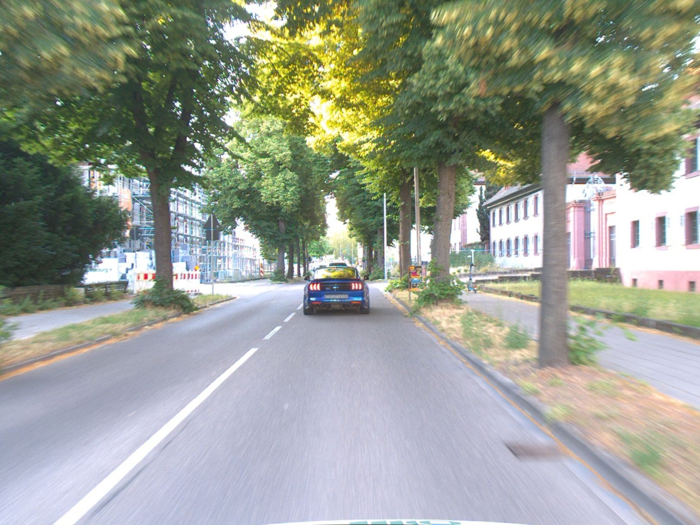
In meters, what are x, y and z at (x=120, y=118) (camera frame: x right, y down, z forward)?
(-6.58, -3.95, 20.45)

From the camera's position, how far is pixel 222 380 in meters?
9.44

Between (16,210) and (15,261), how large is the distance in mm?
1598

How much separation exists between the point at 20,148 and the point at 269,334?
16.4m

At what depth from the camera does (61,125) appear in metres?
22.1

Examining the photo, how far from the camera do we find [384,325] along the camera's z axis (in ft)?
57.9

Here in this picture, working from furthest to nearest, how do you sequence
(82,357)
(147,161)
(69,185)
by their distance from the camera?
(69,185) > (147,161) > (82,357)

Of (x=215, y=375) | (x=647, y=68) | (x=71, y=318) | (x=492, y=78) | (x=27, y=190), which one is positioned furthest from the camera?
(x=27, y=190)

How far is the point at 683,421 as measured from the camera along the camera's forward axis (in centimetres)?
617

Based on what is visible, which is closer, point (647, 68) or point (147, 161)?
point (647, 68)

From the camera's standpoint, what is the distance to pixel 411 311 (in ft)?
68.5

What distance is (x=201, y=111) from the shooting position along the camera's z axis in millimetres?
22977

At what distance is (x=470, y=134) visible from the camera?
62.6 feet

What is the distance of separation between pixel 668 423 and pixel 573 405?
3.38 feet

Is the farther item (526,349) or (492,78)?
(526,349)

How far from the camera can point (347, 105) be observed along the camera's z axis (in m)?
25.9

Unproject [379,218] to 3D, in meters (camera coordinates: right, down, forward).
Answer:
(2.31, -3.30, 55.06)

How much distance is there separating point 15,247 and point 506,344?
725 inches

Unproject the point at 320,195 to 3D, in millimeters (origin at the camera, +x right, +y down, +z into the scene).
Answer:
(-2873, -6158, 68009)

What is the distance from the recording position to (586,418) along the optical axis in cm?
651

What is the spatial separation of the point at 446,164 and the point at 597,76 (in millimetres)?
11461

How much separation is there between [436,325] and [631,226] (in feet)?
81.3

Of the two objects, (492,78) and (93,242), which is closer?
(492,78)
